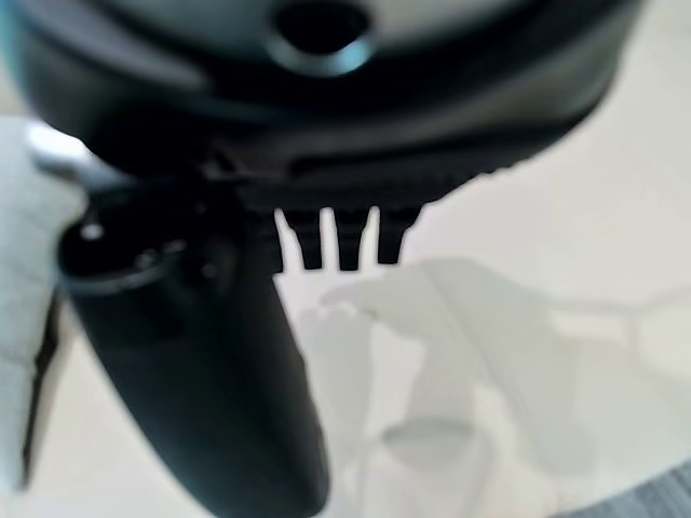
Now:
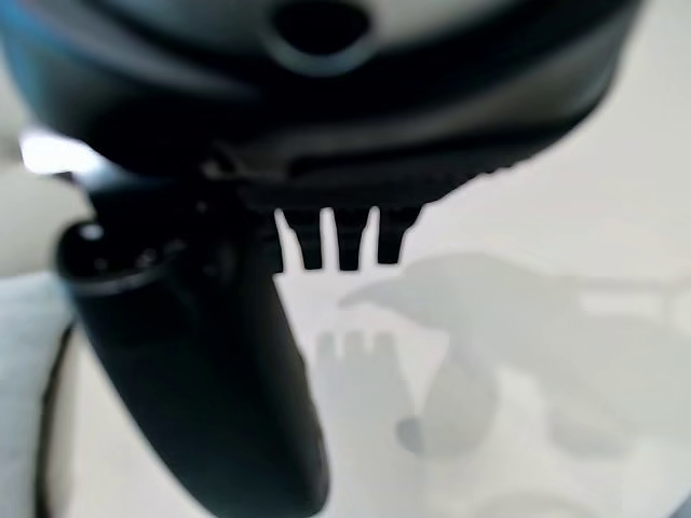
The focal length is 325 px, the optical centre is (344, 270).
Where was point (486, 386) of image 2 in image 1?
[473, 333]
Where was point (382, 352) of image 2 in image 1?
[383, 278]
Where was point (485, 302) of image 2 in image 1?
[500, 257]
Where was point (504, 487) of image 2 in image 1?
[460, 422]
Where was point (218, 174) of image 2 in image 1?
on the gripper
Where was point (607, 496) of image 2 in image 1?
[554, 457]
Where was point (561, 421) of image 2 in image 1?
[535, 381]
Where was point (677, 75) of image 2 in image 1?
out of view
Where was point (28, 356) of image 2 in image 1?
[43, 192]
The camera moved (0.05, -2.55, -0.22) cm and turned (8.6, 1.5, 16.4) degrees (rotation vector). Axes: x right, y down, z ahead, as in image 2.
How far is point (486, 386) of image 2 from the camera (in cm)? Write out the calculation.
Match in image 1: (473, 333)
Lens distortion: small
Without the rotation = (473, 333) rotated by (-8.6, -1.5, -16.4) degrees = (487, 344)
Parallax in y = 344 - 386 = -42 px
Pixels from centre = 344 - 270 = 74 px
Depth = (focal length * move down - pixels from centre * move ahead) / parallax = (325 * (-2.55) - 74 * (-0.22)) / (-42) = (-828.75 - (-16.28)) / (-42) = -812.47 / (-42) = 19.3 cm
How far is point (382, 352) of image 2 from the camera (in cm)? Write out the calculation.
Match in image 1: (383, 278)
Lens distortion: small
Without the rotation = (383, 278) rotated by (-8.6, -1.5, -16.4) degrees = (383, 316)
Parallax in y = 316 - 352 = -36 px
Pixels from centre = 316 - 270 = 46 px
Depth = (focal length * move down - pixels from centre * move ahead) / parallax = (325 * (-2.55) - 46 * (-0.22)) / (-36) = (-828.75 - (-10.12)) / (-36) = -818.63 / (-36) = 22.7 cm
